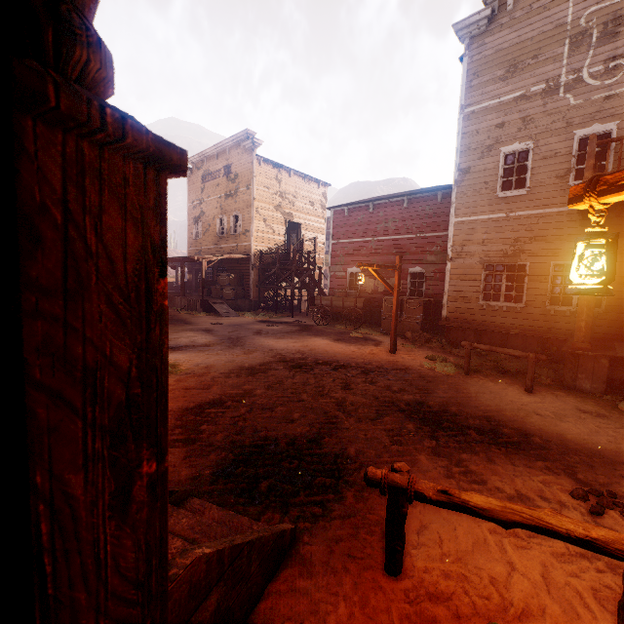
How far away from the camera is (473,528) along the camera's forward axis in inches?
122

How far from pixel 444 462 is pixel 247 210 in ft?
71.5

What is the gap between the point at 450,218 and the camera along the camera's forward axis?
12227 mm

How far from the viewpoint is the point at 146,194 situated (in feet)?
2.01

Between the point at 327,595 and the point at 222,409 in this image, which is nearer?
the point at 327,595

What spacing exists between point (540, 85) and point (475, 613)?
13.9 meters

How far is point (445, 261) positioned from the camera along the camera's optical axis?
1530 centimetres

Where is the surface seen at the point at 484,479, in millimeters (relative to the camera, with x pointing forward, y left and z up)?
(3941, -2174, -2112)

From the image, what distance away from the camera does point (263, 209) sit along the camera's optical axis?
906 inches

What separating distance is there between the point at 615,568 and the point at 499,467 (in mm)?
1480

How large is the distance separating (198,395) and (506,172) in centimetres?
1908

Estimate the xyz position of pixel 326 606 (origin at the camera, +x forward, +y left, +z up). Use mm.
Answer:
(2275, -103, -2151)

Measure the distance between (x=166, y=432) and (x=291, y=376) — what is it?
7261 mm

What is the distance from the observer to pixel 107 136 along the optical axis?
1.67 feet

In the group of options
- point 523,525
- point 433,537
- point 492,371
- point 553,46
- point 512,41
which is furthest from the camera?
point 512,41

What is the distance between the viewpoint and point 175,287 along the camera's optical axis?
29391 millimetres

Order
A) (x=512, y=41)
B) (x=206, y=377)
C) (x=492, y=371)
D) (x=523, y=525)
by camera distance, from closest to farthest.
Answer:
(x=523, y=525) < (x=206, y=377) < (x=492, y=371) < (x=512, y=41)

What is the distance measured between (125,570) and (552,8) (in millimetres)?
15935

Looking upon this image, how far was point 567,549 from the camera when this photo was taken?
288 centimetres

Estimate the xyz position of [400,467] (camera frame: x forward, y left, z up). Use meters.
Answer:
(2.51, -0.71, -1.25)

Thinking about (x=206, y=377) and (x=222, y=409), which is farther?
(x=206, y=377)

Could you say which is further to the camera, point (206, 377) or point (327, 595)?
point (206, 377)

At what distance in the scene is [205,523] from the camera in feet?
8.64
